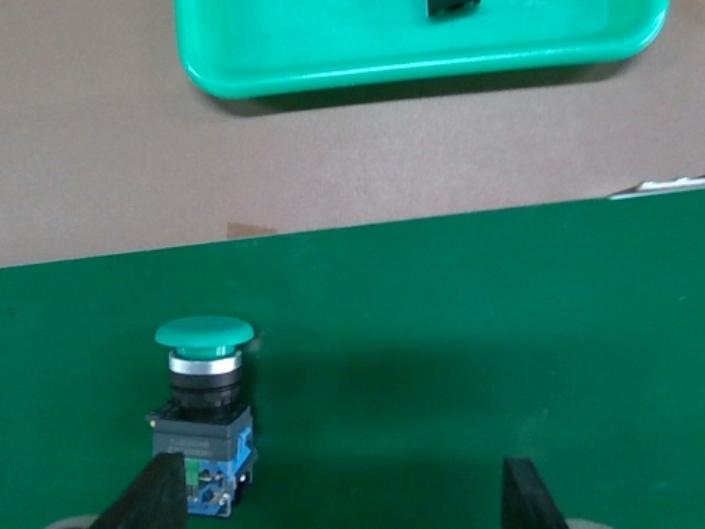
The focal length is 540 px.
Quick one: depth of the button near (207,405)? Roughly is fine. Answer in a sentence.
It's 22 centimetres away.
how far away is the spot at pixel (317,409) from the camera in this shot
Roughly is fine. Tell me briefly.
Somewhere near 24 centimetres.
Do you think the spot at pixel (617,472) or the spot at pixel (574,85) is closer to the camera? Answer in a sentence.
The spot at pixel (617,472) is the nearer one.
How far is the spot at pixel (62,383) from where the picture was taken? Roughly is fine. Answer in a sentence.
It's 25 centimetres away.
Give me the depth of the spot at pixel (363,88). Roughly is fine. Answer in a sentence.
It's roughly 31 centimetres from the lens.
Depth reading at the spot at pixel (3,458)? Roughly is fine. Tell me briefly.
25 centimetres or so.
